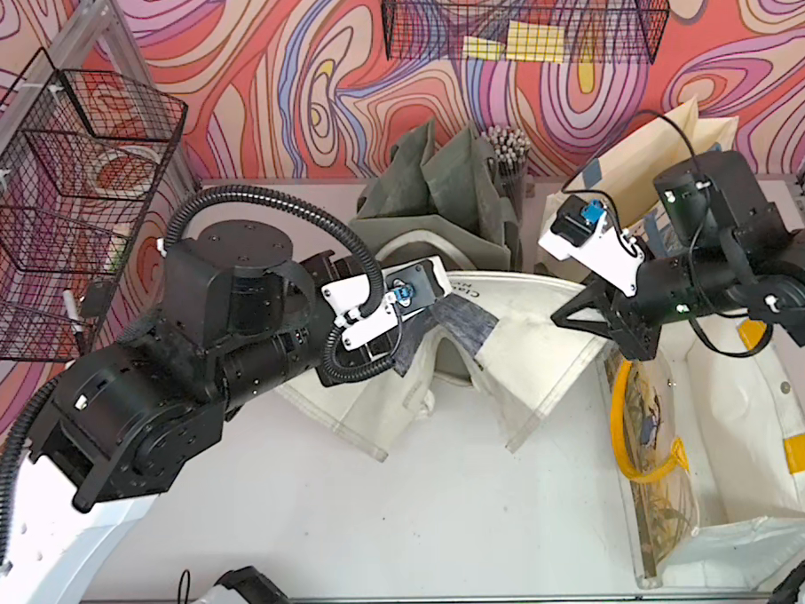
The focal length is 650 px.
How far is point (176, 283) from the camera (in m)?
0.384
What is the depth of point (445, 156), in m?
0.896
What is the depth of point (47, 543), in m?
0.356
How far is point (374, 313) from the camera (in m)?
0.451
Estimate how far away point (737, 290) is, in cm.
46.8
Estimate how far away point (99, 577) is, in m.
0.347
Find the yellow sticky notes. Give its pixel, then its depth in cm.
(529, 41), 93.7 cm
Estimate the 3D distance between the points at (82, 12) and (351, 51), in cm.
38.5
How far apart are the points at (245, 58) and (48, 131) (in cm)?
34.9
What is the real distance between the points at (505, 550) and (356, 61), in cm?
77.9
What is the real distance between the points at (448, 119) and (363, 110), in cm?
15.2
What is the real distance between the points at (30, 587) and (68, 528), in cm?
3.9
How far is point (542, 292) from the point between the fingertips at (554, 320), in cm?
3.4
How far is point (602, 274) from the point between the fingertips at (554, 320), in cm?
10.6
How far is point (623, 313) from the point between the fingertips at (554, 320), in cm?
10.8
